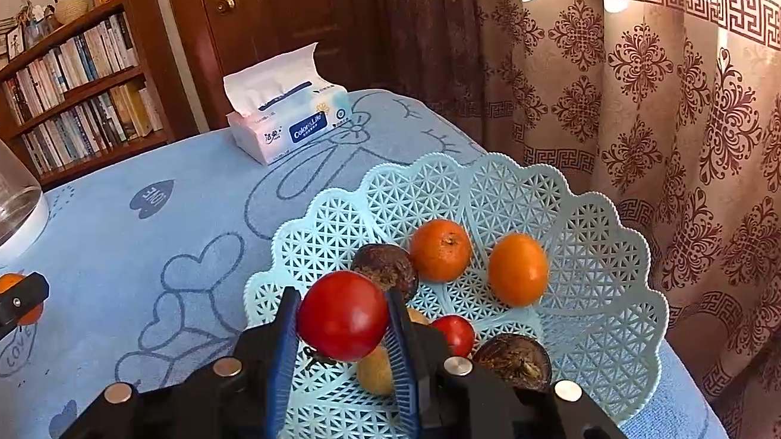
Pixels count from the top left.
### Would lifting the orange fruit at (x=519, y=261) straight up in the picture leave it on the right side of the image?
Yes.

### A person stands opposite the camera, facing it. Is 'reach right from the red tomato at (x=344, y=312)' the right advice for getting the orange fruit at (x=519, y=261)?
No.

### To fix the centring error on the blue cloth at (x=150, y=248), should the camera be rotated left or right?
Left.

